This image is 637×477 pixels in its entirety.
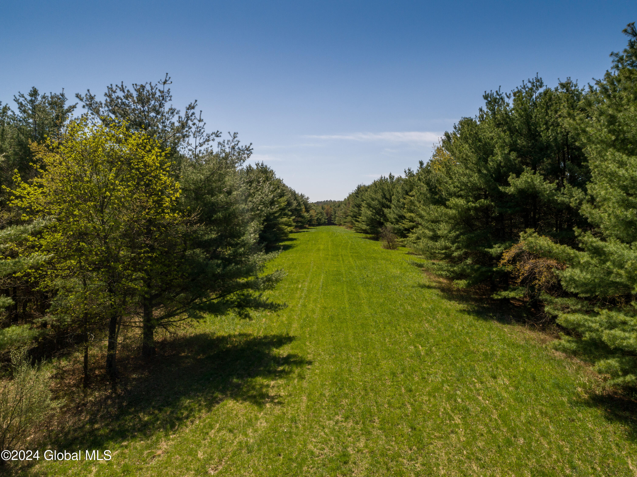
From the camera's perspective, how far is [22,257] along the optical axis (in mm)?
5777

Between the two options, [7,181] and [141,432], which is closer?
[141,432]

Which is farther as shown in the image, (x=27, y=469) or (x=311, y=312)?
(x=311, y=312)

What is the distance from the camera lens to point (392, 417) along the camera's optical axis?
730cm

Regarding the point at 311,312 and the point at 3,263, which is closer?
the point at 3,263

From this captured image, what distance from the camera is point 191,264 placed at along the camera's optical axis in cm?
946

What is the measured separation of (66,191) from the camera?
7.46 metres

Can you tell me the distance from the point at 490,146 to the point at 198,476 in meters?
17.2

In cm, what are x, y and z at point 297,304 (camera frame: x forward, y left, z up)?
(1689, 130, -414)

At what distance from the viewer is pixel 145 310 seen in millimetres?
9523

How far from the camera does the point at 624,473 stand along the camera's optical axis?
546 centimetres

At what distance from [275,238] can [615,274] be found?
32.5 m

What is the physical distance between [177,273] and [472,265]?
560 inches

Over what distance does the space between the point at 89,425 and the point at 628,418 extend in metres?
13.9

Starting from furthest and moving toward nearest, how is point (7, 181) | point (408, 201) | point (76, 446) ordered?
point (408, 201) > point (7, 181) > point (76, 446)

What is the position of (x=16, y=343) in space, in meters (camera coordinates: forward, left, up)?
(5.84, 6.54, -2.27)

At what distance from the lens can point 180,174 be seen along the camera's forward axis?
9734 millimetres

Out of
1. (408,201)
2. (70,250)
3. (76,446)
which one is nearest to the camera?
(76,446)

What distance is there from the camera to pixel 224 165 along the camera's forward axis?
10461 mm

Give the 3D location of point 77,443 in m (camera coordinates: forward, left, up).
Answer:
(6.52, 5.82, -4.96)

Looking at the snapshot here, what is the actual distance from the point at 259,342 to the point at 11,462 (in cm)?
760

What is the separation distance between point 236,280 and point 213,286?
1092 millimetres

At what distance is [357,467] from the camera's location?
585cm
